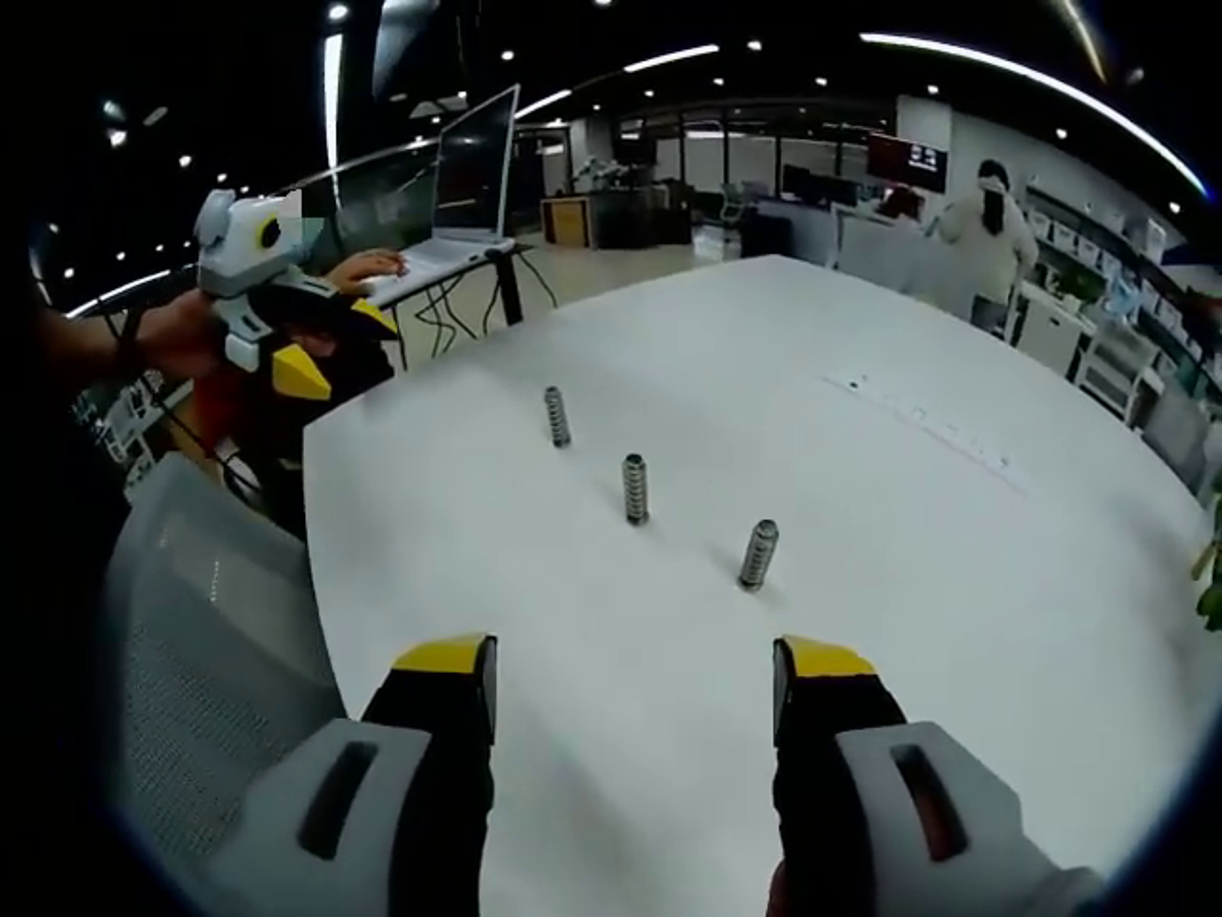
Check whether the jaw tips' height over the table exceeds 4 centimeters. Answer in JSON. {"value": true}
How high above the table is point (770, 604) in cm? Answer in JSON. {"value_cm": 0.0}
